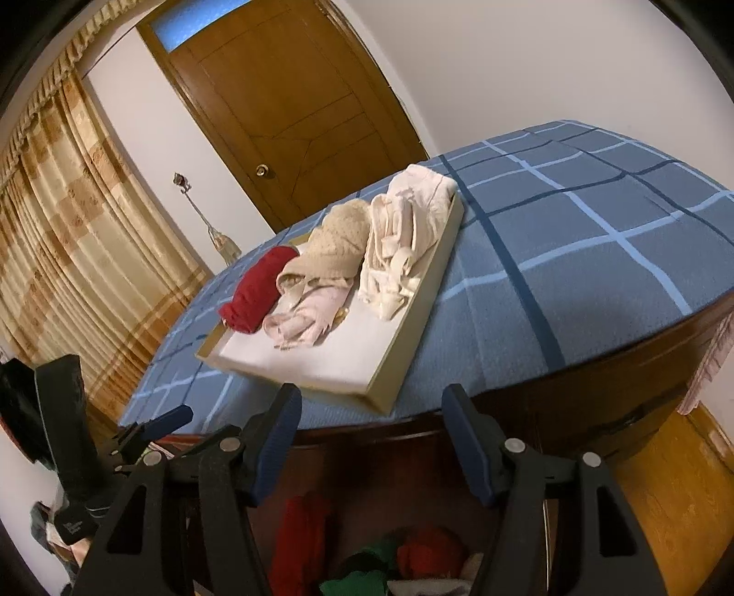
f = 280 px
Q1. Tell me how far it is between point x=420, y=366 and point x=271, y=149. Report lengths in mm.
A1. 1406 mm

Q2. How far apart are point x=196, y=158 and point x=252, y=192 in real space, point to point? Report lengths in mm.
A2. 383 mm

Q3. distance camera point x=420, y=366
Report lengths in mm.
A3. 183 mm

Q4. Which is further off, point x=196, y=158 or point x=396, y=245?
A4. point x=196, y=158

Q5. Which is farther out, point x=587, y=212 or point x=252, y=192?
A5. point x=252, y=192

